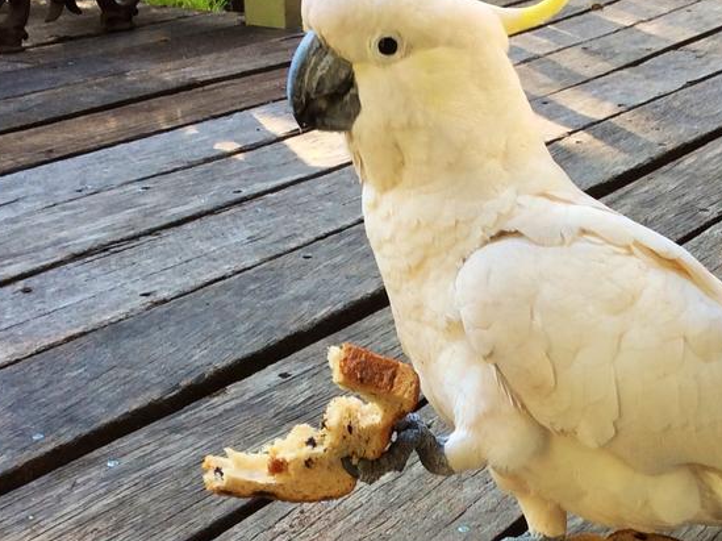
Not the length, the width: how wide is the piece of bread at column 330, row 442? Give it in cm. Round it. about 7 centimeters
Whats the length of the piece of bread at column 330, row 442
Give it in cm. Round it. about 12 centimeters
